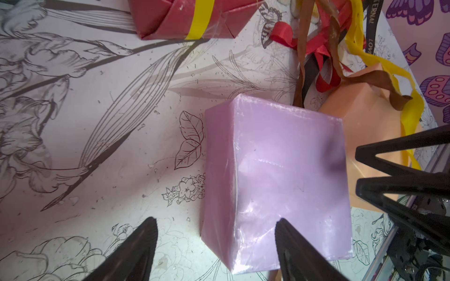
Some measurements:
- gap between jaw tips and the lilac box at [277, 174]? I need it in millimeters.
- approximately 67 millimeters
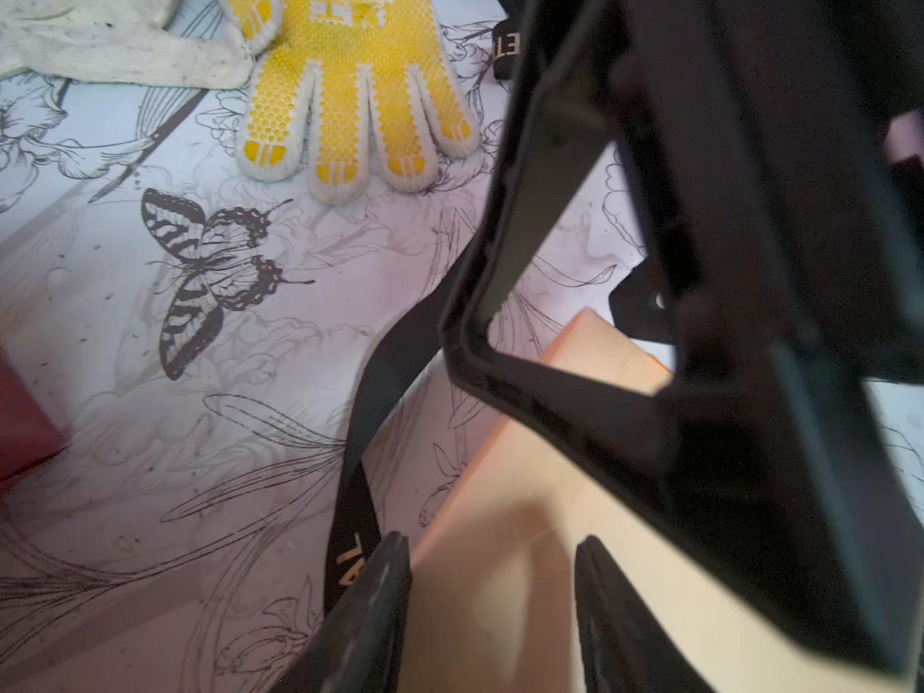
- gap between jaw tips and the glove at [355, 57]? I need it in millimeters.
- approximately 253 millimeters
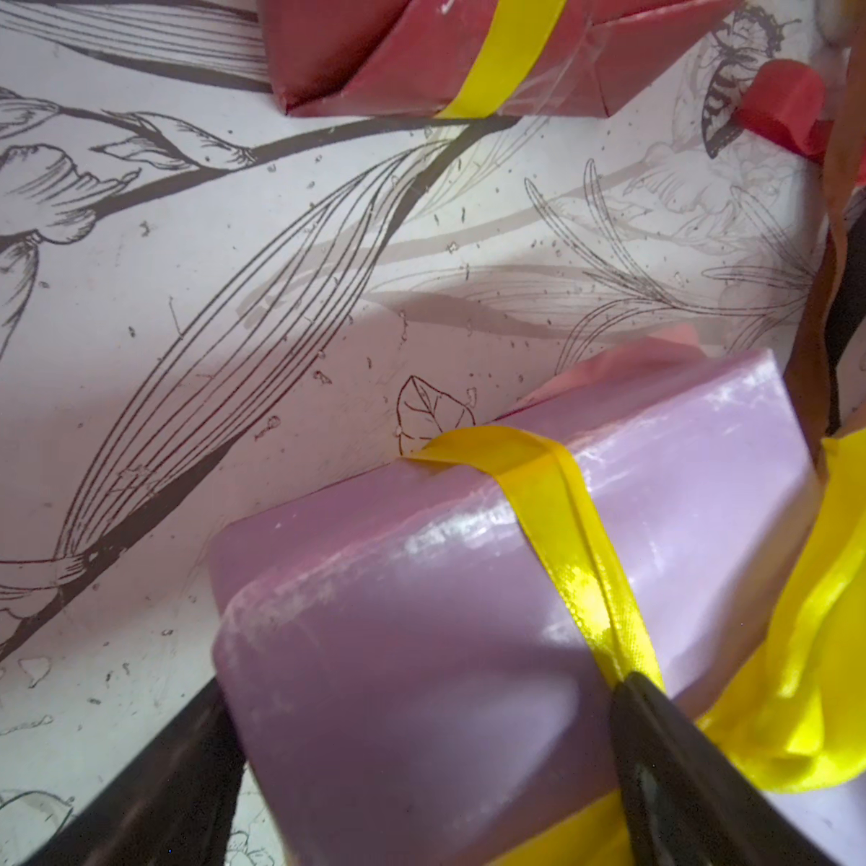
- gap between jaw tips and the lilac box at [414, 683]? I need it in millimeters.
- approximately 19 millimeters
